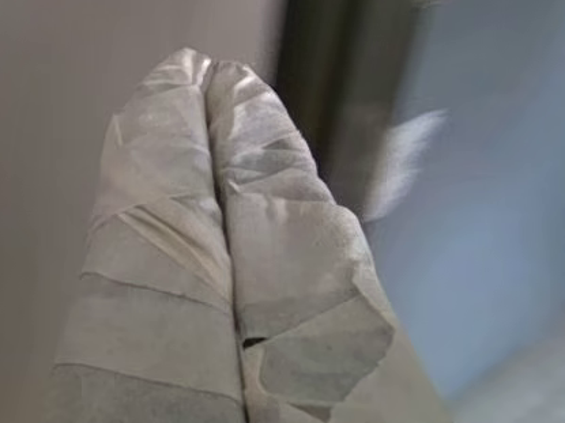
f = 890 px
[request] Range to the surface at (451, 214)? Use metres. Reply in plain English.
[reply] 0.742 meters from the camera.
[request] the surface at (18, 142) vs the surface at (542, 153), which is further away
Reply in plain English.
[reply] My answer is the surface at (542, 153).
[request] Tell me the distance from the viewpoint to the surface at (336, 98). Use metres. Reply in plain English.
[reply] The camera is 0.604 meters from the surface at (336, 98).
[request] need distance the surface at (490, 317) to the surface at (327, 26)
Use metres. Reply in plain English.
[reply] That's roughly 0.572 meters.
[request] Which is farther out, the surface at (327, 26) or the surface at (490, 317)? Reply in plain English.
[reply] Farther: the surface at (490, 317)
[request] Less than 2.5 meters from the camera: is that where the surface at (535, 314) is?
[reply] Yes
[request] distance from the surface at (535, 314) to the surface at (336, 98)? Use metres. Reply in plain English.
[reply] ~0.684 meters
